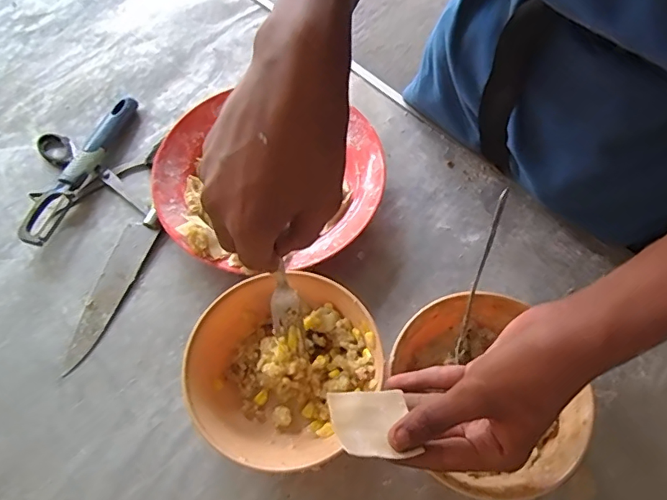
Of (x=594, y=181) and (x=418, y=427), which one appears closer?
(x=418, y=427)

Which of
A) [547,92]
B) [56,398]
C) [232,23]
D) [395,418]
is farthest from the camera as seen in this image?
[232,23]

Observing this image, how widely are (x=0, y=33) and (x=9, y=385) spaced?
16.46 inches

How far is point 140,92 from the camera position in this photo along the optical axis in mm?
550

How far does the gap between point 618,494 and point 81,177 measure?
0.532 metres

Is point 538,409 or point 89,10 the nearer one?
point 538,409

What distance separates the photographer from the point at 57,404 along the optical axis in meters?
0.398

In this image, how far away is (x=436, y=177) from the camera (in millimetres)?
504

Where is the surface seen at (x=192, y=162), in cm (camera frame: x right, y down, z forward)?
(-13.8, -8.6, 48.7)

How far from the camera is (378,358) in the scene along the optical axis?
37.4 cm

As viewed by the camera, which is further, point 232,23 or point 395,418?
point 232,23

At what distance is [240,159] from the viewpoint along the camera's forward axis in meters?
0.261

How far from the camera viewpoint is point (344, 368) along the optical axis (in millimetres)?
393

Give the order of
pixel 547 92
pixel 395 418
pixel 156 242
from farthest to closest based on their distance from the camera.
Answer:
pixel 156 242 > pixel 547 92 > pixel 395 418

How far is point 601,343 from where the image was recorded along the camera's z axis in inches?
10.85

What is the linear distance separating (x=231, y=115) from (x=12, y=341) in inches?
12.05

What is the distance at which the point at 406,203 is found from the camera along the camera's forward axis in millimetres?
488

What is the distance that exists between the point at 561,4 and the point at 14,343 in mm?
476

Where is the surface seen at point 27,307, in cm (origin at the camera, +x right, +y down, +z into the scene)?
(-26.8, 5.0, 43.7)

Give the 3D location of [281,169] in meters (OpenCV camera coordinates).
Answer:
(-0.027, -0.042, 0.259)

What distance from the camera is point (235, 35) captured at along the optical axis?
591mm

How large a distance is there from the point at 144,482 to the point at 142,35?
1.598 feet

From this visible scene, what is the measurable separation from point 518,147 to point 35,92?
0.503 metres
